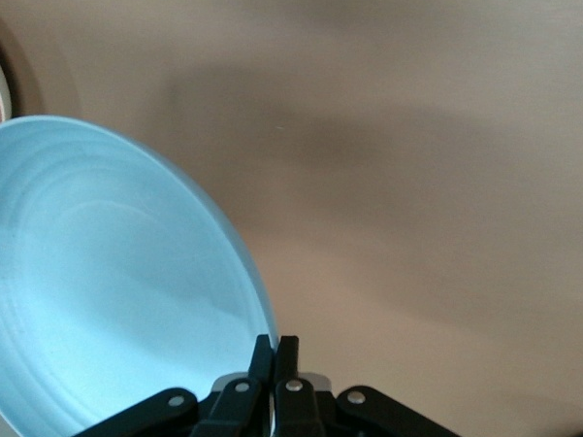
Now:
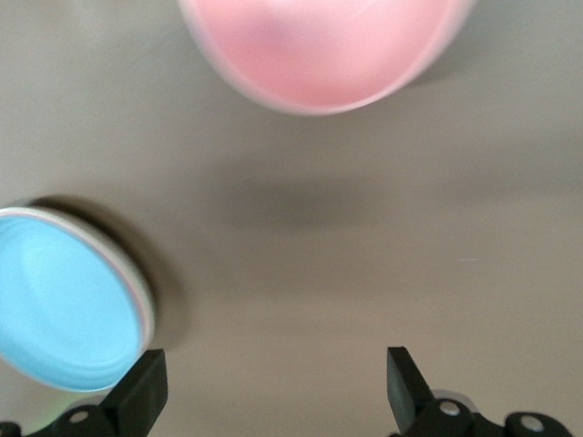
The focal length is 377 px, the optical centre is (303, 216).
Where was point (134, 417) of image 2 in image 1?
on the gripper
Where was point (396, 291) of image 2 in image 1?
[227, 142]
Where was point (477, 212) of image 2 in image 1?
[297, 79]
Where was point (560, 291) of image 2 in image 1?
[349, 173]
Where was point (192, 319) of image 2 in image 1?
hidden
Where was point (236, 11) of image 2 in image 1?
out of view
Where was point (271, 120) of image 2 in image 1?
out of view
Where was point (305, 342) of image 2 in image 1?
hidden
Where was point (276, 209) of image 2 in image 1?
[137, 31]
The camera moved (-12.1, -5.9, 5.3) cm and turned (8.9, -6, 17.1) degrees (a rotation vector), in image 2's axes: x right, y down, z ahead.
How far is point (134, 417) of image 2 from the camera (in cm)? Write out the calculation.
In image 1: it moves with the camera, so can't triangulate
Depth ≈ 12.0 cm
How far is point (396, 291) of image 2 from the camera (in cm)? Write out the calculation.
In image 1: (227, 142)
Lens distortion: small
With the camera's turn undone = (227, 142) rotated by (-8.9, 6, -17.1) degrees = (258, 220)
Parallax in x = 258 - 396 = -138 px
Pixels from centre = 258 - 303 = -45 px
Depth = (focal length * move right - pixels from centre * move ahead) / parallax = (377 * (-12.1) - (-45) * 5.3) / (-138) = (-4561.7 - (-238.5)) / (-138) = -4323.2 / (-138) = 31.3 cm
